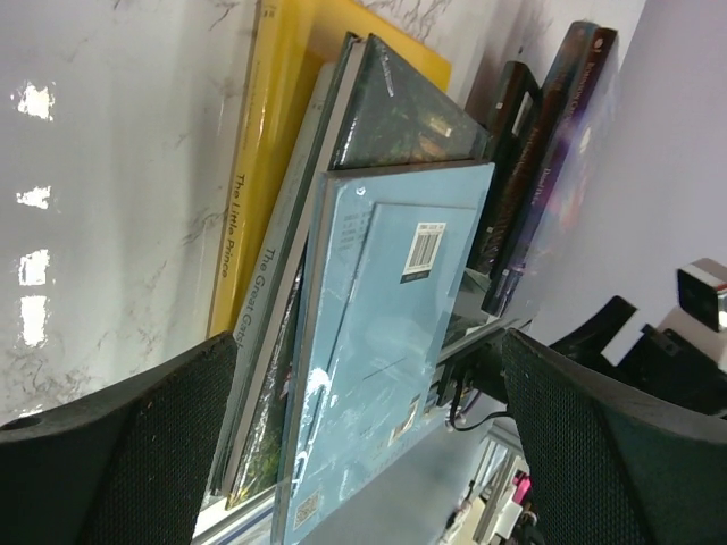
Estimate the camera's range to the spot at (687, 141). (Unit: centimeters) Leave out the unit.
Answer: 69.9
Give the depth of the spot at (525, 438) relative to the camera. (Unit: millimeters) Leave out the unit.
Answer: 118
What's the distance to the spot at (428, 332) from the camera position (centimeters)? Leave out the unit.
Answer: 29.2
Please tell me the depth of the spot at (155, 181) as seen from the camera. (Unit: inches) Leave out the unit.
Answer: 6.9
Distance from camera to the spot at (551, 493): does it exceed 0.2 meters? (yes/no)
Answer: no
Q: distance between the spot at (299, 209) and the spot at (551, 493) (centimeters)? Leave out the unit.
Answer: 13.0
